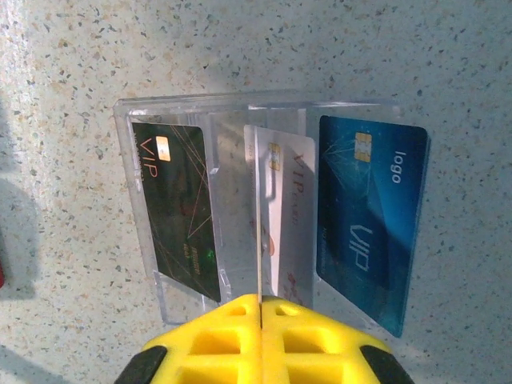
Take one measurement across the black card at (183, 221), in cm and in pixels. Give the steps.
Real span ~ 8.5 cm
Edge pixels: (165, 124), (197, 291)
Apparent span = sqrt((197 - 165)**2 + (291 - 124)**2) = 170 px
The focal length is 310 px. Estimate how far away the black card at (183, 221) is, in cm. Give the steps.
Distance from the camera = focal length * real span / apparent span = 310 * 8.5 / 170 = 15.5 cm
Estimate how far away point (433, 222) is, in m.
0.204
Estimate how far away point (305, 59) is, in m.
0.161
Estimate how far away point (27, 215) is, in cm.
17.3
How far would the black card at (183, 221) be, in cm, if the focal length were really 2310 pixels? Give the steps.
Distance from the camera = focal length * real span / apparent span = 2310 * 8.5 / 170 = 115.5 cm
